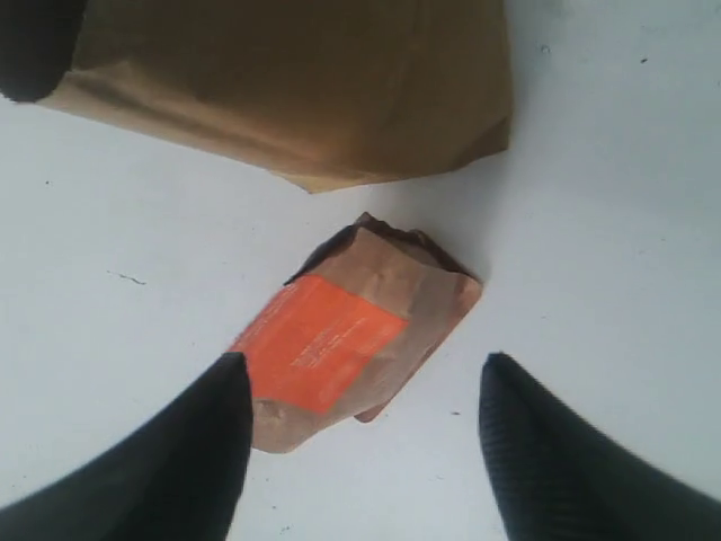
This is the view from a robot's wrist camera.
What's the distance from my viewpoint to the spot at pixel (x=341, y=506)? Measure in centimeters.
37.8 centimeters.
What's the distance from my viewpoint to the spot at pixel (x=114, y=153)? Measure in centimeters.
49.3 centimeters.
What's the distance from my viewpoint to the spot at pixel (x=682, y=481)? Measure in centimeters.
7.2 centimeters.
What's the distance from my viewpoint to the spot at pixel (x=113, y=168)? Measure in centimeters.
49.2 centimeters.
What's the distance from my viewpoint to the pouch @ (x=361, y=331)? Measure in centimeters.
26.3 centimeters.
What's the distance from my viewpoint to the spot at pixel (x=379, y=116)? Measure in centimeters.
25.7 centimeters.
